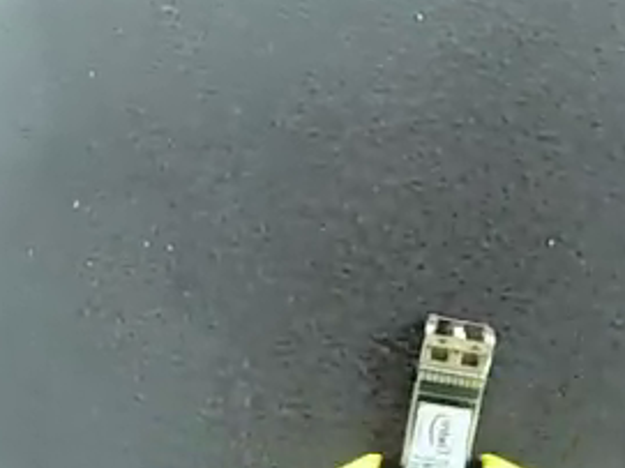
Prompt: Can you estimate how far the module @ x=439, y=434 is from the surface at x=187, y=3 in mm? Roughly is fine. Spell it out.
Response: one hundred twenty-nine millimetres

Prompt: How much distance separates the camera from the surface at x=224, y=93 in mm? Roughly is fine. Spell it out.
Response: one hundred nineteen millimetres

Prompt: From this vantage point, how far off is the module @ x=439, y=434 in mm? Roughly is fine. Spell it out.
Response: ninety-two millimetres

